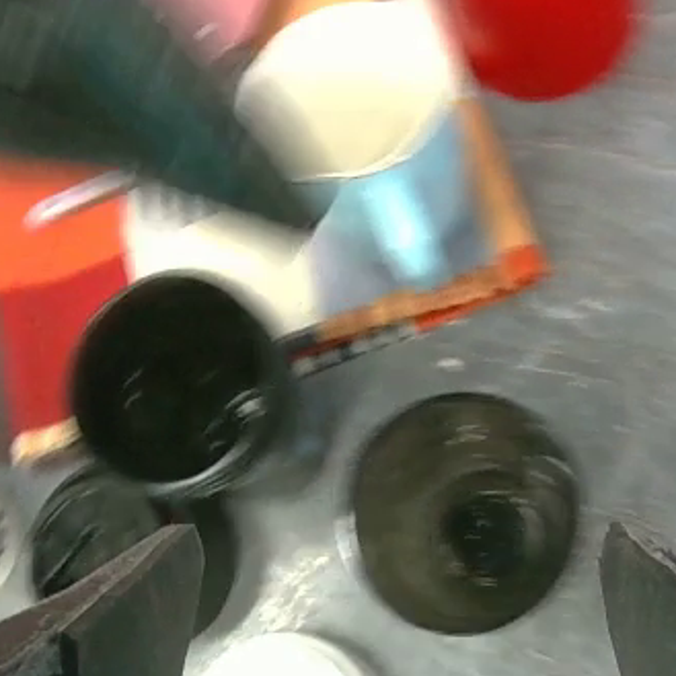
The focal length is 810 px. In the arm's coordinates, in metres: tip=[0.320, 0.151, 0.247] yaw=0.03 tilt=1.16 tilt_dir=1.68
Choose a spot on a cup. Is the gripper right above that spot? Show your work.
Cup: pixel (354, 89)
Going straight down, the gripper lands at: (485, 608)
Offset right in the image ≈ -0.048 m
Offset up in the image ≈ 0.226 m
Image right, in the arm's axes = (cos(yaw), sin(yaw)) = (cos(0.03), sin(0.03)) = (1.000, 0.030)
Image up, in the arm's axes = (-sin(yaw), cos(yaw)) = (-0.030, 1.000)
Move = offset right × image right + offset up × image up = -0.048 × (1.000, 0.030) + 0.226 × (-0.030, 1.000) = (-0.055, 0.225) m
Target = tip + move = (0.320, 0.151) + (-0.055, 0.225) = (0.265, 0.376) m
Length of the move = √((-0.055)² + 0.225²) = 0.232 m
Lined up (within 0.02 m)? 0.232 ≥ 0.02, so no
